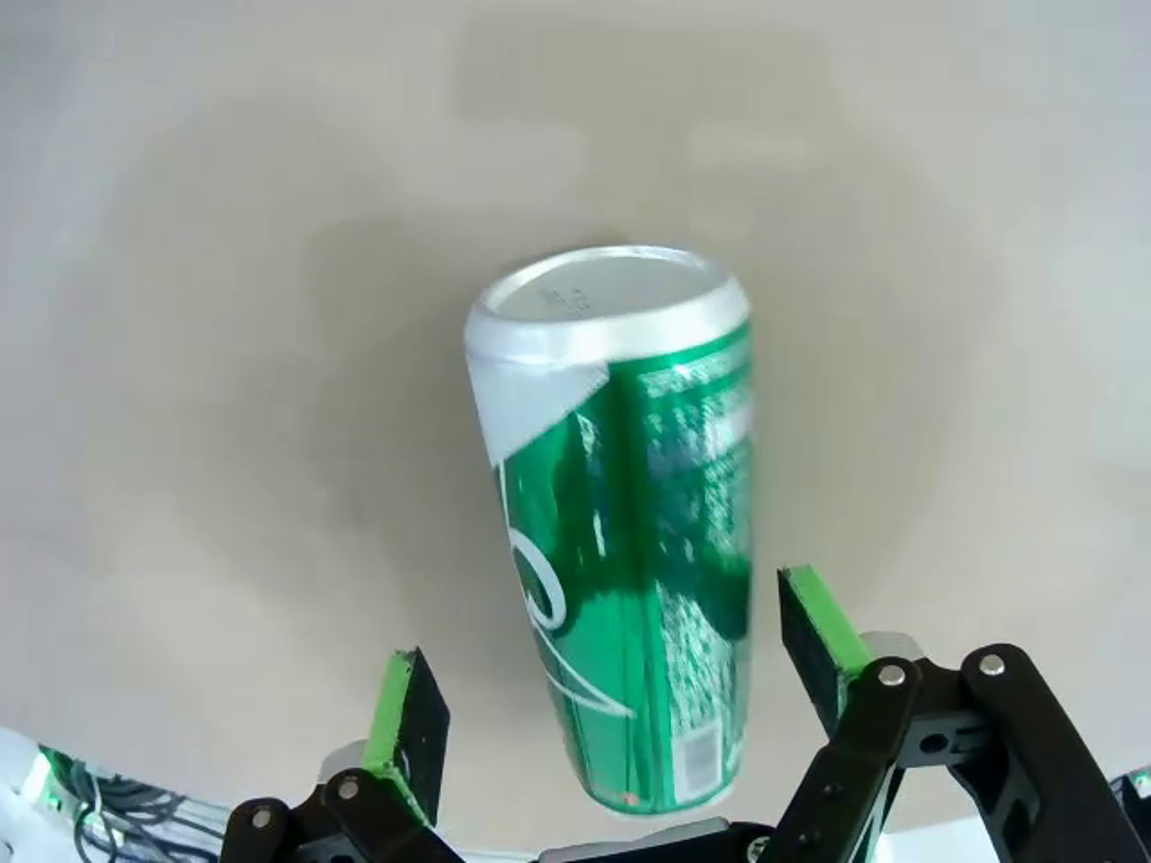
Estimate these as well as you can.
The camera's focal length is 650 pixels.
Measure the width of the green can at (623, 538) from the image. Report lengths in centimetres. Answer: 4.8 centimetres.
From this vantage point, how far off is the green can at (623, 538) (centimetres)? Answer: 11.5 centimetres.
